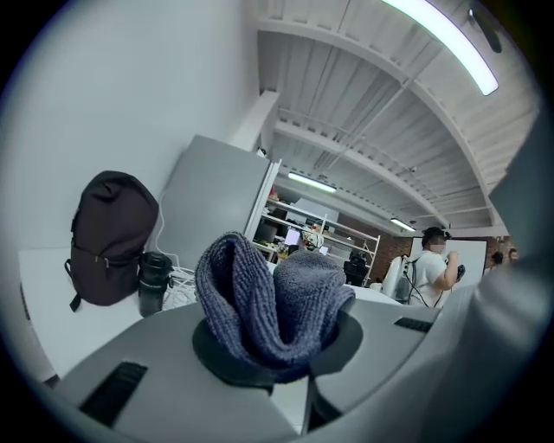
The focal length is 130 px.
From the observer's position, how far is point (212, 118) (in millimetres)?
815

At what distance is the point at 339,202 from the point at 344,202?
0.520 ft

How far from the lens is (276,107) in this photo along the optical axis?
1.54 meters

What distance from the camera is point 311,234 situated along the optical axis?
172.5 centimetres

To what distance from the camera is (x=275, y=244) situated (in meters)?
3.36

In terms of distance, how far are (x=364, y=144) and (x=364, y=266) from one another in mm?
2256

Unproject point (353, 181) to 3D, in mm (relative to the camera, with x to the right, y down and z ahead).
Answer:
(1983, -976, 2955)

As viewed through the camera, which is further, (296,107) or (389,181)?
(389,181)

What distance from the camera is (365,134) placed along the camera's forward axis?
1.56 meters

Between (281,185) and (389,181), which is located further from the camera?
(281,185)

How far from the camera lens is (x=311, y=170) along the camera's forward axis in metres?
3.24

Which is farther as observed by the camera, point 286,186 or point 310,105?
point 286,186

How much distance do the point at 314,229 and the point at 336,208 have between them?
3.944 feet

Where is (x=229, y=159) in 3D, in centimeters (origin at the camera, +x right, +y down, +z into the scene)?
(-25.2, -33.4, 66.5)

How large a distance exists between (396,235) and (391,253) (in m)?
0.72

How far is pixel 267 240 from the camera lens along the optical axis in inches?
122.39

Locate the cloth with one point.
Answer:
(274,299)

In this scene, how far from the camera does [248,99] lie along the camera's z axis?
3.815ft
